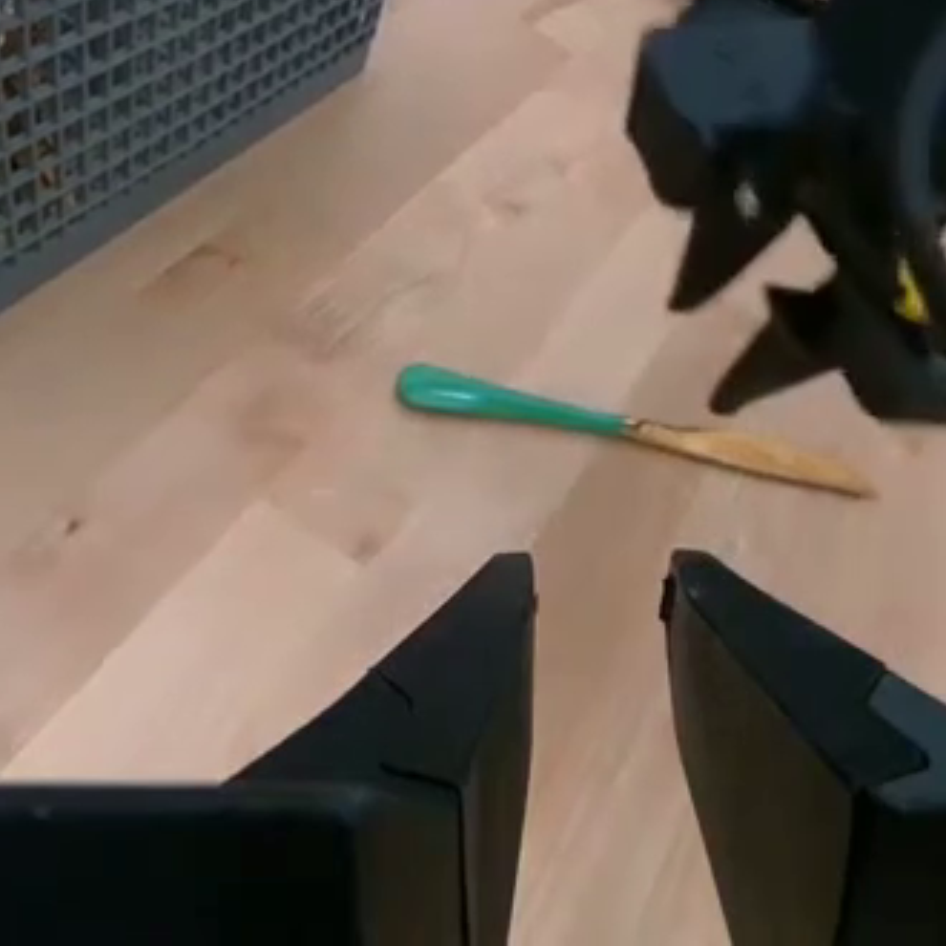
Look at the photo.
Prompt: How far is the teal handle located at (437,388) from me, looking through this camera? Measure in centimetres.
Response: 37.7 centimeters

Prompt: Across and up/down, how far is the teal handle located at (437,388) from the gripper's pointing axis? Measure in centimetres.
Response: Left 4.6 centimeters, then down 5.4 centimeters

